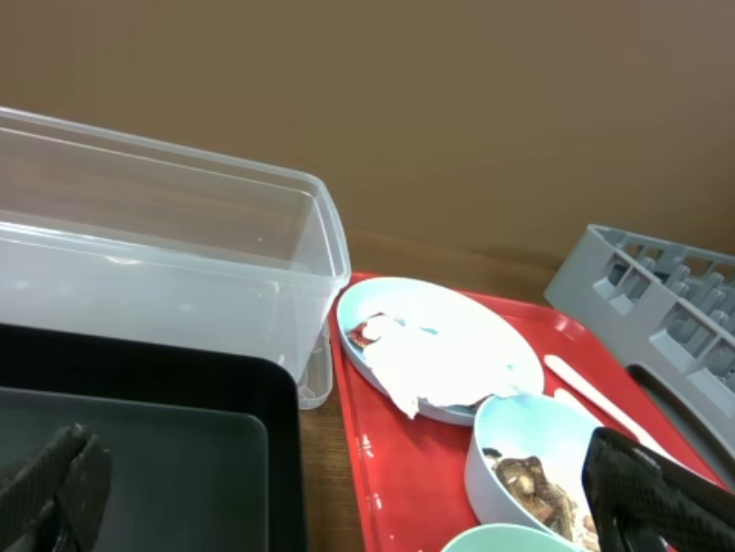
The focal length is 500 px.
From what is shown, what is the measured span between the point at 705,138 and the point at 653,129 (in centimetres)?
8.3

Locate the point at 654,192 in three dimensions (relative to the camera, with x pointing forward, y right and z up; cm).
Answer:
(70.5, 39.9, 11.6)

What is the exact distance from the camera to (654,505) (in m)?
0.075

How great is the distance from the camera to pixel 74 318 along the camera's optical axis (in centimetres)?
27.4

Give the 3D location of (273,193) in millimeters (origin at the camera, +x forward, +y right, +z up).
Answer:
(438, -84, 72)

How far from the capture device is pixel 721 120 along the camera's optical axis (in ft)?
2.188

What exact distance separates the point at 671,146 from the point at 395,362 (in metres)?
0.533

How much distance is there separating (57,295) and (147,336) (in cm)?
5.3

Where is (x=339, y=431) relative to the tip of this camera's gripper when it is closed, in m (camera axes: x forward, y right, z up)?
(0.240, -0.015, -0.071)

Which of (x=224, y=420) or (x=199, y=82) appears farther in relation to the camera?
(x=199, y=82)

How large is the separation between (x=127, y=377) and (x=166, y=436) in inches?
1.67

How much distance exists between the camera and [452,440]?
0.358 m

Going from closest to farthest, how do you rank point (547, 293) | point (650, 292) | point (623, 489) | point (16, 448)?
point (623, 489) → point (16, 448) → point (650, 292) → point (547, 293)

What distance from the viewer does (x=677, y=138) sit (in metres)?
0.668

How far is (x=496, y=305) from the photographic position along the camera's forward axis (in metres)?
0.545

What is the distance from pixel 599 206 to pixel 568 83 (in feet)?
0.602

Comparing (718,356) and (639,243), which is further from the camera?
(639,243)

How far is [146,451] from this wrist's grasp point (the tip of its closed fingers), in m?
0.225

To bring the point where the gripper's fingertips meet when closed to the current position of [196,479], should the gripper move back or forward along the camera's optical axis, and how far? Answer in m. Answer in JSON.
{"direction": "forward", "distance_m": 0.175}

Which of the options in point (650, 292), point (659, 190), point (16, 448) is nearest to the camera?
point (16, 448)

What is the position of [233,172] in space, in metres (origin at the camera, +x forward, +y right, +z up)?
(0.424, -0.116, 0.089)

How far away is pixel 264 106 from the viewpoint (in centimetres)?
55.1

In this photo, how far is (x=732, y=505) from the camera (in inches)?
2.59

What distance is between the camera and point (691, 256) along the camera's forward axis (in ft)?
2.177

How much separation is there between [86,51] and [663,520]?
0.593 meters

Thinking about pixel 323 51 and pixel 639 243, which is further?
pixel 639 243

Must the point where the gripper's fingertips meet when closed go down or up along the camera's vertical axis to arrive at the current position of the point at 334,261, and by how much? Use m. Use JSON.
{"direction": "up", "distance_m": 0.044}
